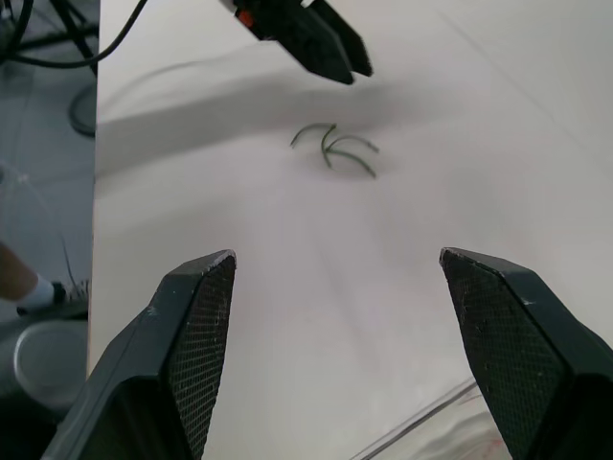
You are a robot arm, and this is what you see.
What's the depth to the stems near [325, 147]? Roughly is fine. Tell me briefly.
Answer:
Estimated at 31 cm.
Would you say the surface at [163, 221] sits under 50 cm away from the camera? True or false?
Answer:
true
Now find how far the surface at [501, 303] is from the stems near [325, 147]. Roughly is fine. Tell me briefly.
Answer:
Just about 26 cm.
